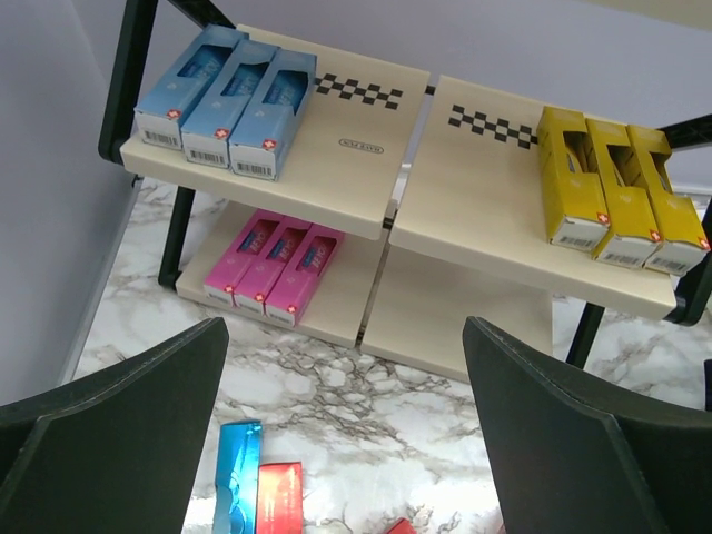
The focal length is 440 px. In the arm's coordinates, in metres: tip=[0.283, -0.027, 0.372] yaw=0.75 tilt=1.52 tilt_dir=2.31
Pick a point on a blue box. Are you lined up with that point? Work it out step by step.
Blue box: at (167, 106)
Where the gripper would land if it went straight down: (308, 504)
Error right in the picture ≈ -0.138 m
Error up in the picture ≈ 0.243 m
Picture right, in the arm's axes = (cos(yaw), sin(yaw)) = (cos(0.75), sin(0.75)) = (0.732, 0.682)
Picture up, in the arm's axes = (-sin(yaw), cos(yaw)) = (-0.682, 0.732)
Move = error right * picture right + error up * picture up = -0.138 * (0.732, 0.682) + 0.243 * (-0.682, 0.732) = (-0.267, 0.084) m
Target = tip + move = (0.283, -0.027) + (-0.267, 0.084) = (0.016, 0.057) m
Distance to move = sqrt((-0.267)^2 + 0.084^2) = 0.280 m
Lined up (within 0.02 m)? 0.280 >= 0.02, so no
